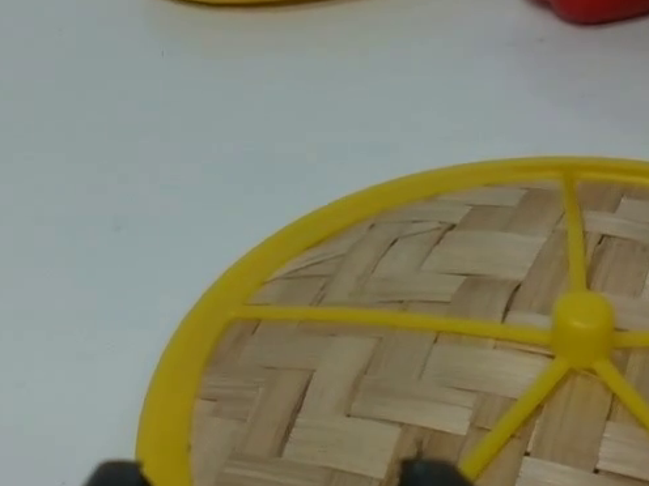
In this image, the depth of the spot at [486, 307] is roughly 35.5 cm.
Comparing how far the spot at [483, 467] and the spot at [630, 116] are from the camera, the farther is the spot at [630, 116].
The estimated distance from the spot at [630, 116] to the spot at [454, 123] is 6.6 cm.
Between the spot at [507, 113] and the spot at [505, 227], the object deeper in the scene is the spot at [507, 113].
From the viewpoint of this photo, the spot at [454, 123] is 46.4 cm away.
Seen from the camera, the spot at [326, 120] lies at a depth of 47.2 cm.
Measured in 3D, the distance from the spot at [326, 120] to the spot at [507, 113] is 7.1 cm.
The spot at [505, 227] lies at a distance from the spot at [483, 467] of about 10.5 cm.
